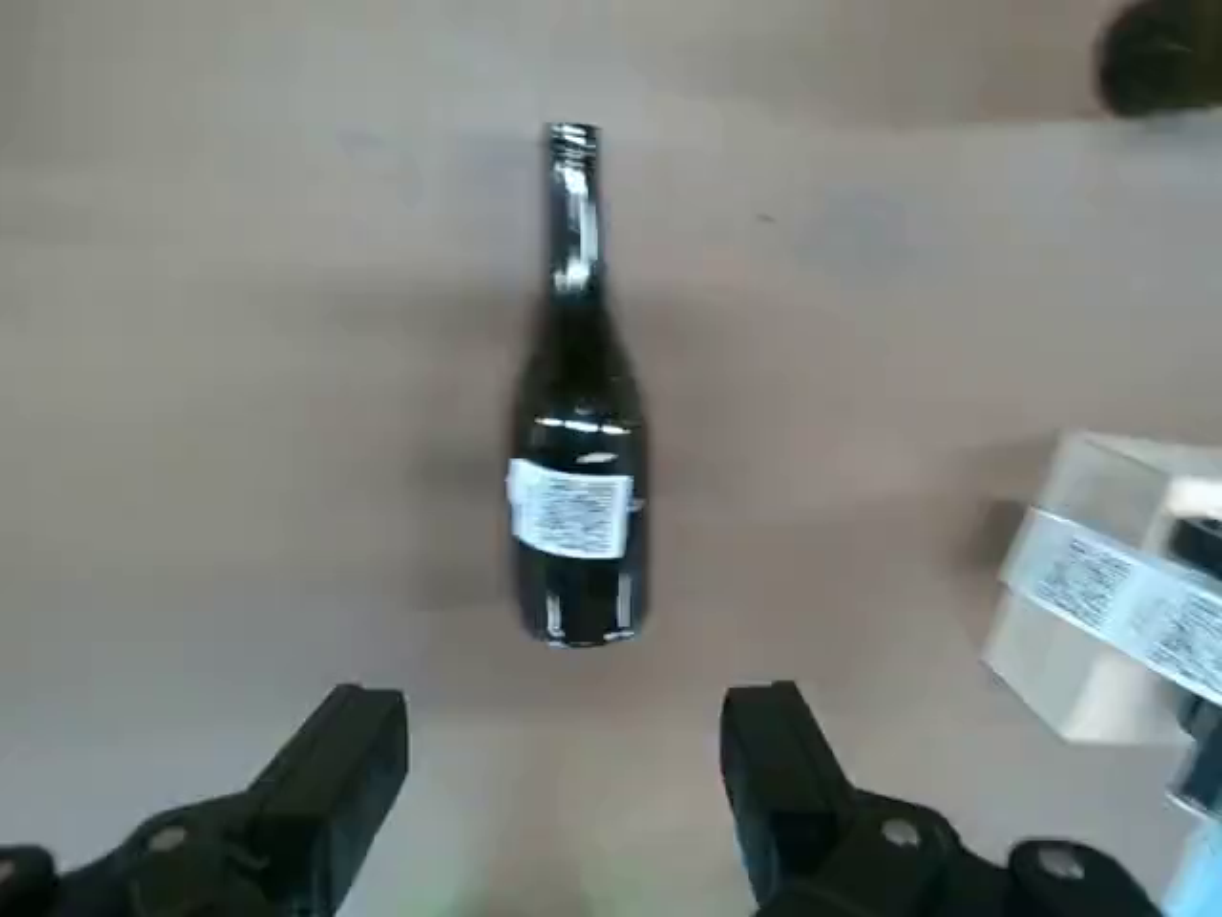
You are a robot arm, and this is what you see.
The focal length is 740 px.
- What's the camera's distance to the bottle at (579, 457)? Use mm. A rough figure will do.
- Roughly 407 millimeters.
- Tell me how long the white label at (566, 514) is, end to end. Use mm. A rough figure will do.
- Roughly 68 millimeters.
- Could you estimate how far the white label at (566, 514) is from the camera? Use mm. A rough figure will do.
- Roughly 412 millimeters.
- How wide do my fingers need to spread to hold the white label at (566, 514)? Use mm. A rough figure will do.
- Roughly 48 millimeters.
